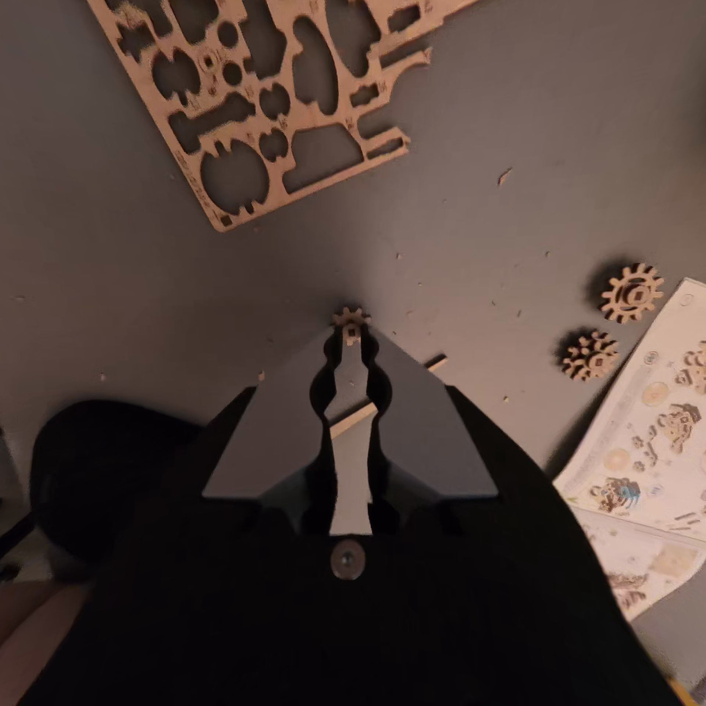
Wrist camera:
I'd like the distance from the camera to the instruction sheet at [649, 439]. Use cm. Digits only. 18.0
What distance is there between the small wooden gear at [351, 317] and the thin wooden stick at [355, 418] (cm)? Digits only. 6.3
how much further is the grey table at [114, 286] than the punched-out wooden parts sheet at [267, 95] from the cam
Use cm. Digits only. 3.2
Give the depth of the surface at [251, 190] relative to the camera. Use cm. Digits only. 14.0
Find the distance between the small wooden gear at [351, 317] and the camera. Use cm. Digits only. 15.9
